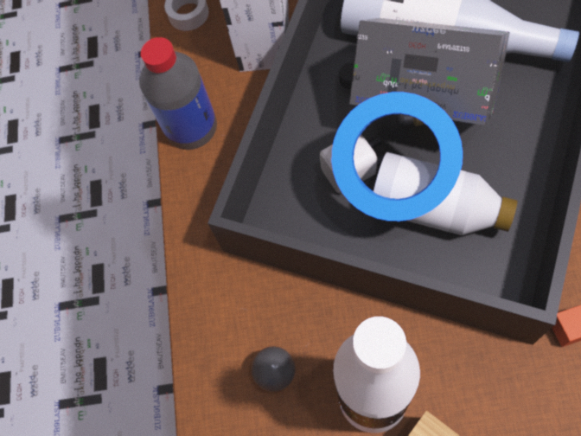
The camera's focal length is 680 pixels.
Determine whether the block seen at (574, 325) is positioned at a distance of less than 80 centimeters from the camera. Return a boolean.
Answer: true
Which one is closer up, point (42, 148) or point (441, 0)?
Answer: point (441, 0)
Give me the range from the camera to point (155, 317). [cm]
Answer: 135.5 centimeters
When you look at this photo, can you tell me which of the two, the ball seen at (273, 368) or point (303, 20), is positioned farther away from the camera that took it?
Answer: point (303, 20)
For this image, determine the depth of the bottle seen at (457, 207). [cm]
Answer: 60.9 centimeters
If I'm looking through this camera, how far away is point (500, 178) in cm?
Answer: 67.3 centimeters
